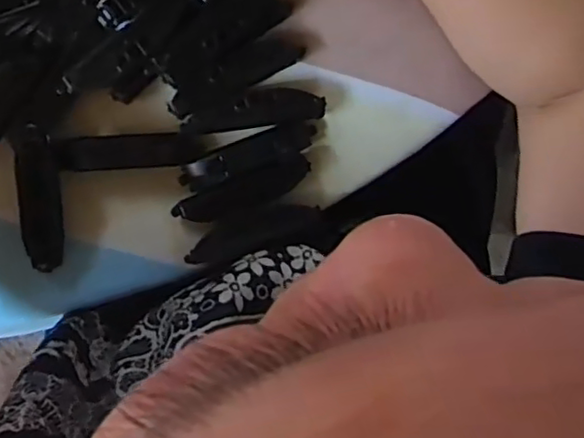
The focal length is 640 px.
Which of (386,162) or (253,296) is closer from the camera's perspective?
(253,296)

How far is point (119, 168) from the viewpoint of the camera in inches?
14.27

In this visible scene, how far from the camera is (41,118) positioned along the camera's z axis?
1.127ft

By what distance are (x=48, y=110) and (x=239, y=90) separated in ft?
0.343

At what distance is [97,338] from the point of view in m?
0.364

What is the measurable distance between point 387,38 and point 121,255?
0.663 ft

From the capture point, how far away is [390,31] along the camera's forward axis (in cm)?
37.5

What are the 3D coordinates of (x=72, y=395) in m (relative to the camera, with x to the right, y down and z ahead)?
(-0.100, 0.080, 0.287)

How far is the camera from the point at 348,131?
1.250 feet

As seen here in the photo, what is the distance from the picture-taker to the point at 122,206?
0.366 meters

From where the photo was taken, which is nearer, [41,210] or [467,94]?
[41,210]

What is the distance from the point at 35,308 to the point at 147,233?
0.077 metres

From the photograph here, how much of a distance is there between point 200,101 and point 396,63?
0.397 ft

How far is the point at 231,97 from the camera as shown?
0.355 metres

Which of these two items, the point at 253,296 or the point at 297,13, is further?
the point at 297,13

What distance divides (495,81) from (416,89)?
0.152ft

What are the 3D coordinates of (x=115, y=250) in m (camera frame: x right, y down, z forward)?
(-0.103, 0.018, 0.369)

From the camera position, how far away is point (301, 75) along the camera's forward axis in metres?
0.371

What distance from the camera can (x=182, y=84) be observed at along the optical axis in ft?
1.153

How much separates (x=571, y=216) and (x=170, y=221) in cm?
22.1

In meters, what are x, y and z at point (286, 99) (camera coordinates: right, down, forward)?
(-0.003, -0.068, 0.360)
